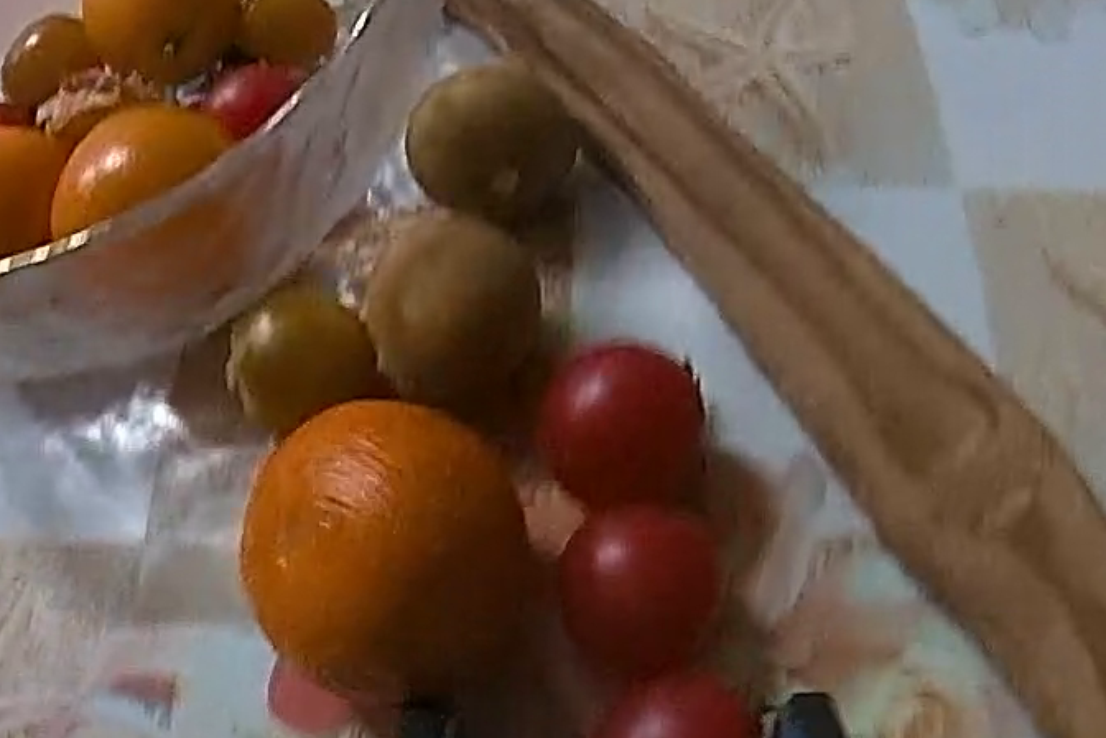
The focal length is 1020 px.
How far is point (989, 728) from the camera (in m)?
0.125
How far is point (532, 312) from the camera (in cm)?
13.9
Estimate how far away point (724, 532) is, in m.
0.139
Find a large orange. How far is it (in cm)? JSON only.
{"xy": [385, 569], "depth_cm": 10.8}
